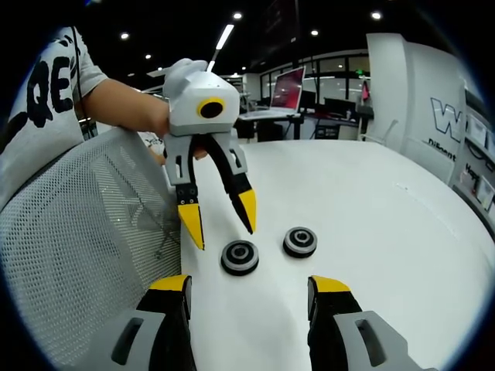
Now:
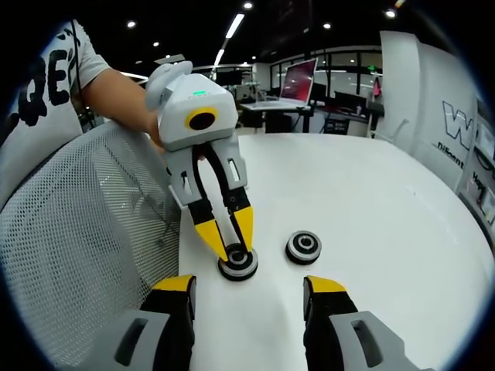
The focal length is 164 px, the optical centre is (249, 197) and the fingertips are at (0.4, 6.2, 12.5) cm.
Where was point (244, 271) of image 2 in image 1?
[246, 265]
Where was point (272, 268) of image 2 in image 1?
[271, 263]
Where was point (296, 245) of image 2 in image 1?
[293, 239]
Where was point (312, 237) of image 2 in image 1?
[308, 232]
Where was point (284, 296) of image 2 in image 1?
[283, 291]
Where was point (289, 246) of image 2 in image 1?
[286, 240]
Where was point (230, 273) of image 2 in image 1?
[232, 267]
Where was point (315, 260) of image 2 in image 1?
[312, 253]
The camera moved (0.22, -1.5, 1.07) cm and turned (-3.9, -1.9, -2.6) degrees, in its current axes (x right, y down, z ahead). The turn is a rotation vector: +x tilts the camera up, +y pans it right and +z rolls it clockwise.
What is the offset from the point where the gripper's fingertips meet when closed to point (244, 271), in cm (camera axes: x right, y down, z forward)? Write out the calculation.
Same point in image 1: (246, 265)
Lens distortion: too large to triangulate
Depth by eye ~ 15.4 cm
Right of the camera ~ -0.5 cm
Down from the camera ~ 7.5 cm
Offset = (right, down, depth) - fingertips = (-0.5, 7.5, 15.4) - (0.4, 6.2, 12.5) = (-0.9, 1.3, 2.9) cm
Between the fingers? no
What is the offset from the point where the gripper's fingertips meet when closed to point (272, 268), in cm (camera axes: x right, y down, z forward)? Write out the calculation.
Same point in image 1: (271, 263)
Lens distortion: too large to triangulate
Depth by eye ~ 17.3 cm
Right of the camera ~ 2.6 cm
Down from the camera ~ 8.1 cm
Offset = (right, down, depth) - fingertips = (2.6, 8.1, 17.3) - (0.4, 6.2, 12.5) = (2.2, 1.9, 4.8) cm
Between the fingers? no
